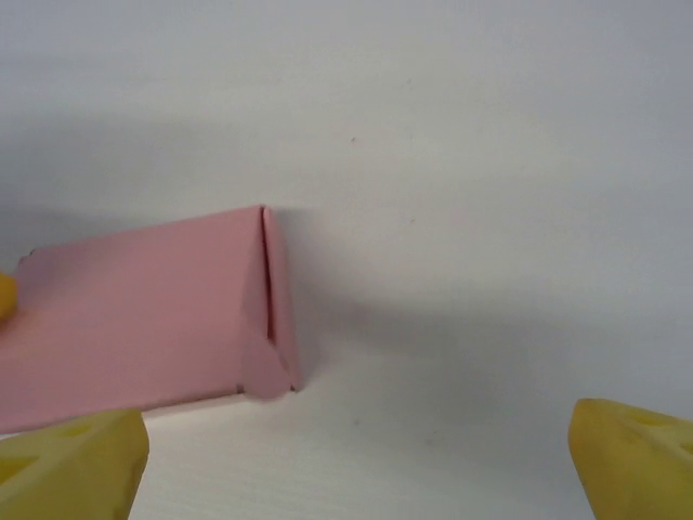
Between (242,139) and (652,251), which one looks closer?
(652,251)

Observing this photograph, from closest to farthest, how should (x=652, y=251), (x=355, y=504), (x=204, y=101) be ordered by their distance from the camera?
(x=355, y=504)
(x=652, y=251)
(x=204, y=101)

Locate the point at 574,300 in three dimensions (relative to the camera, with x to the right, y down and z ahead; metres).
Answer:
(0.133, 0.024, 0.248)

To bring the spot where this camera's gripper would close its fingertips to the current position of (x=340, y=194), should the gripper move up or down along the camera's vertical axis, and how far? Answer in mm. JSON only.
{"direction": "up", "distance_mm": 81}

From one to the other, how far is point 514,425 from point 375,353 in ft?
0.27

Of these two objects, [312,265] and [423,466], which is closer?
[423,466]

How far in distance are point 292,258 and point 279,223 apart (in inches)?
1.15

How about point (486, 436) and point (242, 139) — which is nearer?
point (486, 436)

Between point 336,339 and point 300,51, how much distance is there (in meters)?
0.26

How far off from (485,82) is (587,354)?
217 mm

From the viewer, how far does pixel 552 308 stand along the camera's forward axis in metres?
0.25

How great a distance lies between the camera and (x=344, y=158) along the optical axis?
0.31m

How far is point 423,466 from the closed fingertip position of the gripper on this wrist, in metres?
0.15

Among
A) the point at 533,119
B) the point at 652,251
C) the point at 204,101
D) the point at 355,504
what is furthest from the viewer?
the point at 204,101

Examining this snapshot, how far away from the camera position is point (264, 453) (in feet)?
0.74

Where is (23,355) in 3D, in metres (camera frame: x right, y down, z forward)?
(-0.127, 0.038, 0.163)

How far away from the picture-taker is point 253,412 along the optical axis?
0.774ft

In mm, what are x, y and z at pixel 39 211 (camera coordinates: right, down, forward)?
(-232, -36, 313)

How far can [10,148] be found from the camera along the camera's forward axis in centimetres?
34.6

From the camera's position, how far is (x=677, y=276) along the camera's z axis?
248 millimetres

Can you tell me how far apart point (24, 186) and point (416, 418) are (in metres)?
0.34

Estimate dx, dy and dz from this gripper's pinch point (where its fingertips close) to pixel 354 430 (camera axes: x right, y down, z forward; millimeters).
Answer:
(2, 56, 133)

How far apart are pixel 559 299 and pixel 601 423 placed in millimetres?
181

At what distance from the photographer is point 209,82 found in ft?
1.18

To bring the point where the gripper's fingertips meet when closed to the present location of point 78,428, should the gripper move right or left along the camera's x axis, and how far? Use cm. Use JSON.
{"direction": "left", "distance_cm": 5.4}

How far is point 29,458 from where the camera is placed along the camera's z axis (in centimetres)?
7.1

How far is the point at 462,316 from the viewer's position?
24.9 cm
